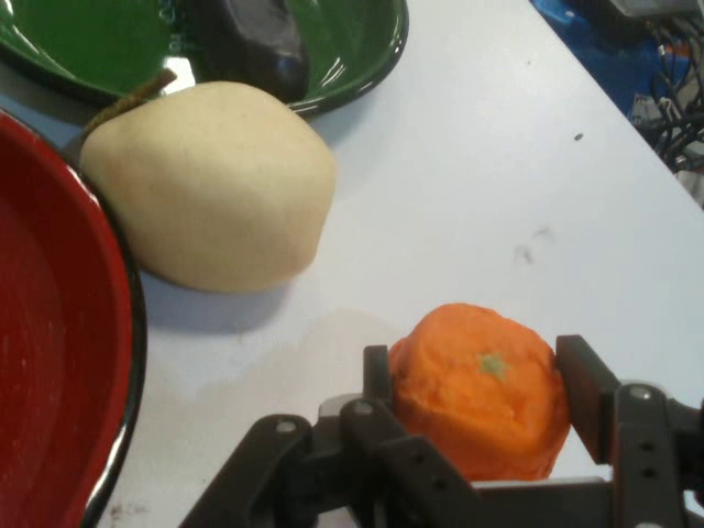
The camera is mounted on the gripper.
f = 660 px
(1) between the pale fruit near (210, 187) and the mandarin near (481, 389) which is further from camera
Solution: Farther: the pale fruit
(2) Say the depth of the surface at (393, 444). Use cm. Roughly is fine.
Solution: Approximately 12 cm.
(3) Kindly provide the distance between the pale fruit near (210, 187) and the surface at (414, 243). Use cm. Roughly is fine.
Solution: Somewhere around 11 cm.
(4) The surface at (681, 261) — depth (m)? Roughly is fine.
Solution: The surface at (681, 261) sits about 0.34 m away.
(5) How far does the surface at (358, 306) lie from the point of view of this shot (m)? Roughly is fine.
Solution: The camera is 0.27 m from the surface at (358, 306).
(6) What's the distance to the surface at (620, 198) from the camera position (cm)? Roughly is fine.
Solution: It's 36 cm away.
